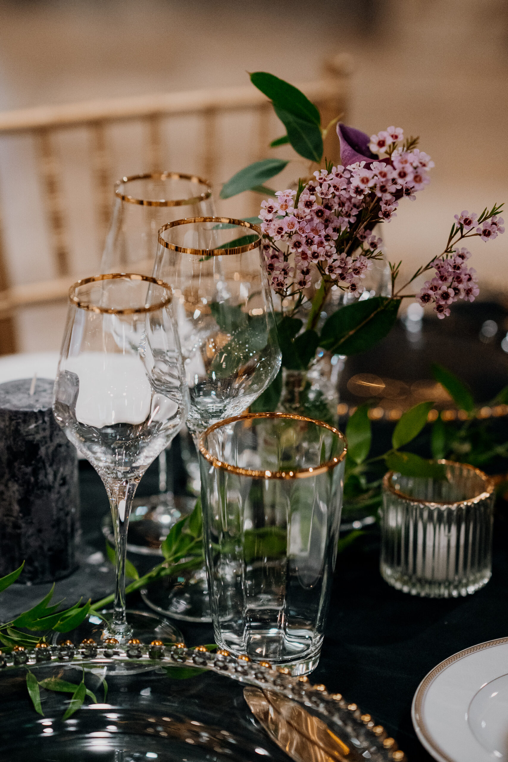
Prompt: How far does the camera sit from the wine glass stem at pixel (120, 527)?
a: 45.7 cm b: 69.2 cm c: 158.4 cm d: 104.7 cm
Response: b

Prompt: Is the gap between the camera and the surface at (348, 226) smaller than 140 cm?
a: No b: Yes
Response: b

Prompt: For this image, determine the depth of the tall gold-rimmed tumbler at pixel (272, 534).
a: 232.8 cm b: 121.5 cm c: 63.4 cm d: 446.2 cm
Response: c

Prompt: How long would a straight line from the wine glass stem at pixel (120, 527) to the tall gold-rimmed tumbler at pixel (272, 534) be?
a: 5.0 cm b: 1.1 cm c: 10.4 cm d: 2.4 cm
Response: c

Prompt: How far is the small pink blossom cluster at pixel (339, 217) from where the picture was taken?
a: 68.8 cm b: 122.8 cm
Response: a

